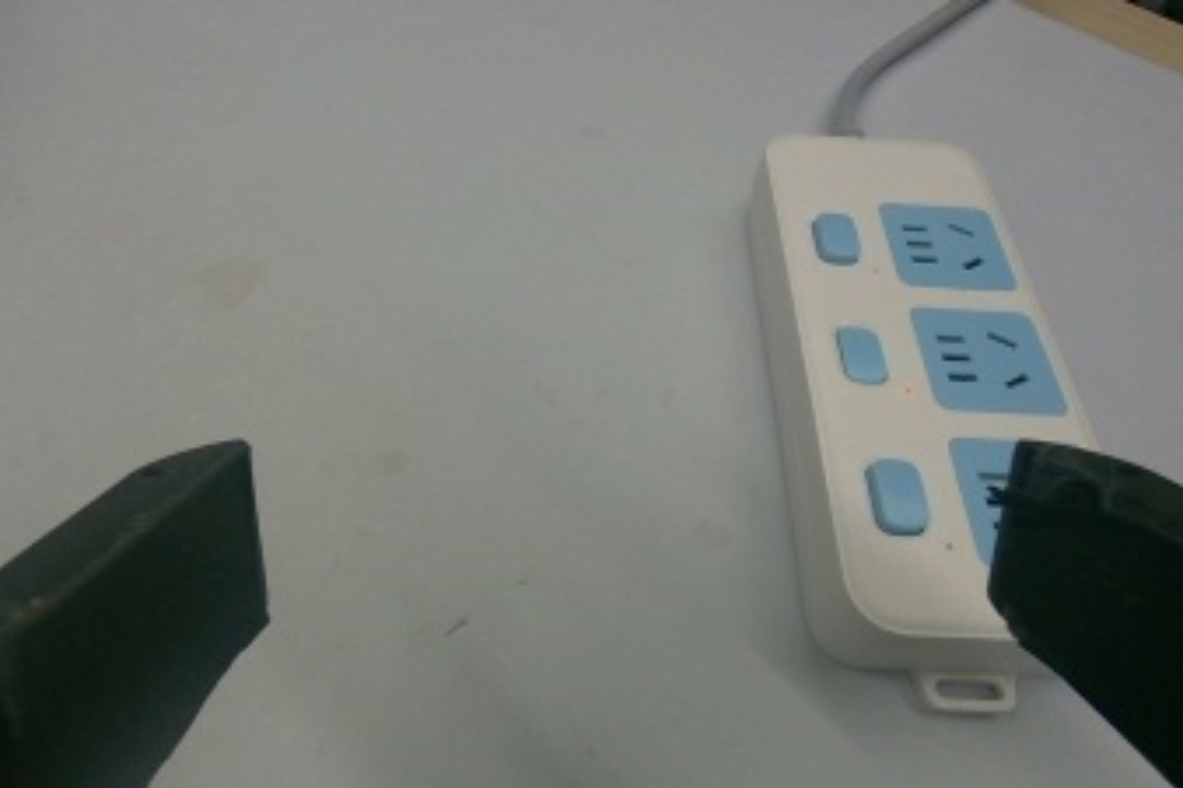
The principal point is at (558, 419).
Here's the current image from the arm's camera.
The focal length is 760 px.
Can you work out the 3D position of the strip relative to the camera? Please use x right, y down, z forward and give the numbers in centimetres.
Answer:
(9.1, -1.1, 19.5)
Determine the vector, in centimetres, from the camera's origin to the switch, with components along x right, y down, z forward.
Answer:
(7.7, 1.8, 17.4)
